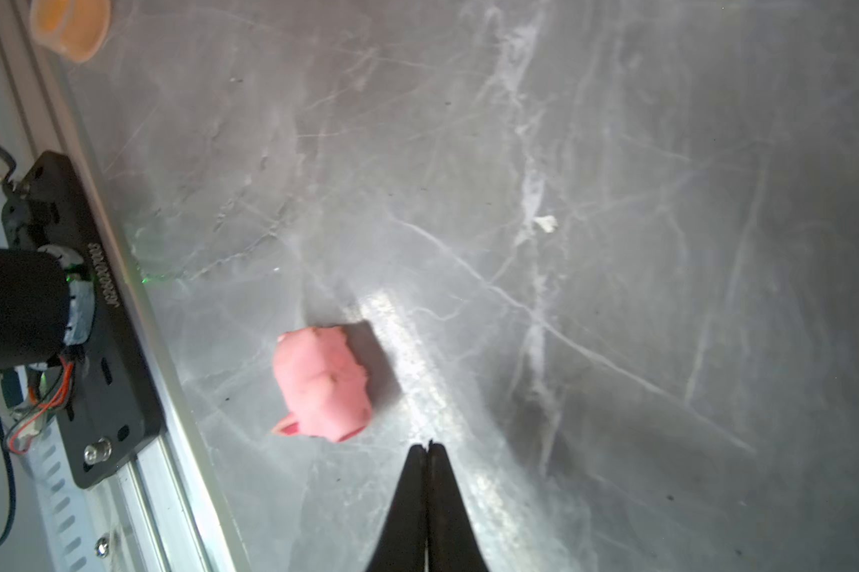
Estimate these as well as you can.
The small pink plastic pig figurine seen at [321, 379]: how wide?
Answer:
Approximately 3.4 centimetres.
how far away is the black mount plate seen at [114, 410] from the small pink plastic pig figurine seen at [321, 379]
Answer:
Approximately 15.5 centimetres.
What is the distance between the camera and the black mount plate seen at [114, 410]?
Answer:
Approximately 18.9 centimetres.
